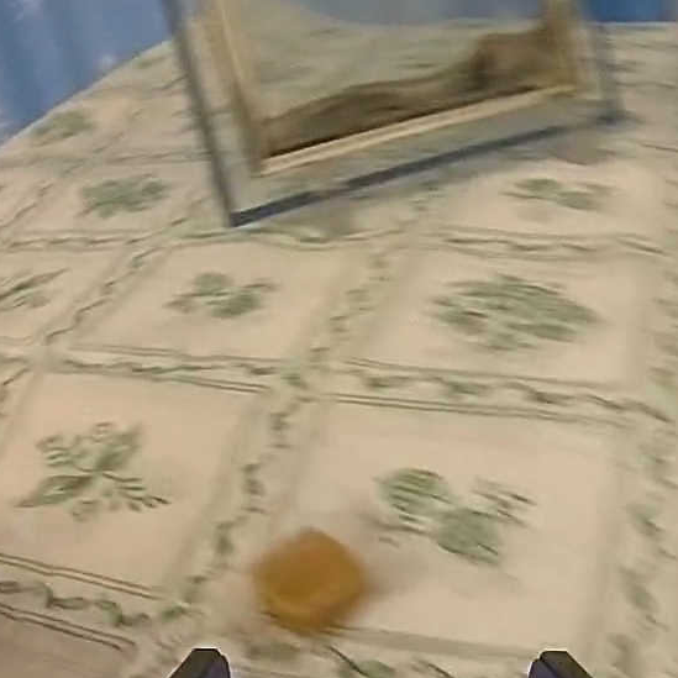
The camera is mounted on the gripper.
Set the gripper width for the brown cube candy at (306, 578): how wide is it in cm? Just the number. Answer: 2
